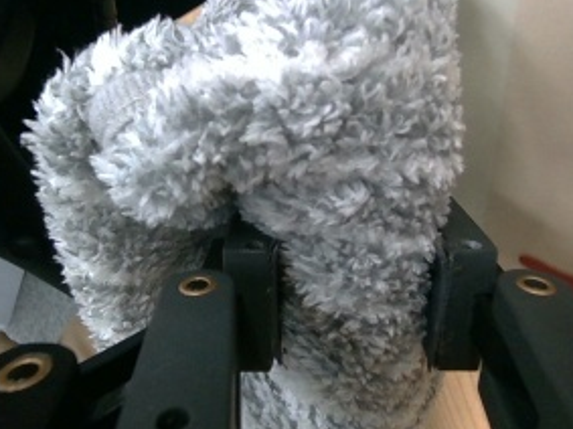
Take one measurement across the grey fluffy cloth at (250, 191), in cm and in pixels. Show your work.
True span ~ 7.7 cm
Opposite edges: (39, 191), (450, 191)
Span in pixels = 450 - 39 = 411 px
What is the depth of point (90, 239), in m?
0.087
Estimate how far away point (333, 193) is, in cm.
7.3
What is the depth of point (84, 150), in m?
0.081
